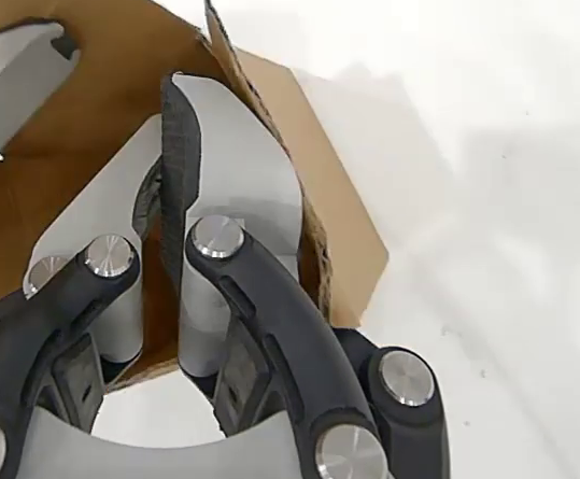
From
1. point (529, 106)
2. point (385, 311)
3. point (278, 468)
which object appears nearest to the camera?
point (278, 468)

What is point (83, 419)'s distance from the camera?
8.5cm

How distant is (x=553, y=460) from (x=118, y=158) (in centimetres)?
17.4

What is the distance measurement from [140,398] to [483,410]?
13.8 centimetres

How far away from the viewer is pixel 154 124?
0.114 m

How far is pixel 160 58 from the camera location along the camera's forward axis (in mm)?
127

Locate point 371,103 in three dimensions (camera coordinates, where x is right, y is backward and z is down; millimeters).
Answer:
(30, -202, -49)

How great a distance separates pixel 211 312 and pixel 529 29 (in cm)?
16.1

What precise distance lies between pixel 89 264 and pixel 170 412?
0.177 metres

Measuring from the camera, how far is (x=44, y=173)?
14.8 cm

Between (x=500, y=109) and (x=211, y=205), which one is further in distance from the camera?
(x=500, y=109)

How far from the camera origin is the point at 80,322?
0.075m

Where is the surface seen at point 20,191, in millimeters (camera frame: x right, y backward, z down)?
(-80, -144, -11)

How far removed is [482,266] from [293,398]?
5.63 inches

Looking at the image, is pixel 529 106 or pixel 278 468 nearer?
pixel 278 468

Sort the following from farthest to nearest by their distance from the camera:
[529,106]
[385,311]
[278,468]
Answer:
[385,311]
[529,106]
[278,468]

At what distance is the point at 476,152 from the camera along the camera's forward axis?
0.194m

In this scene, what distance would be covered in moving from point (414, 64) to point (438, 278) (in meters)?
0.077

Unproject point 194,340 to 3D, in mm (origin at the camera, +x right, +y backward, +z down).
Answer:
(-17, -90, 17)

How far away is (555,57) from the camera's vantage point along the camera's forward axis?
0.599 ft

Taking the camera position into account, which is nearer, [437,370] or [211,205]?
[211,205]

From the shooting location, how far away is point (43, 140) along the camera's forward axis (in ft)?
0.453

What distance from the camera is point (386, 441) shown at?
7.5 cm
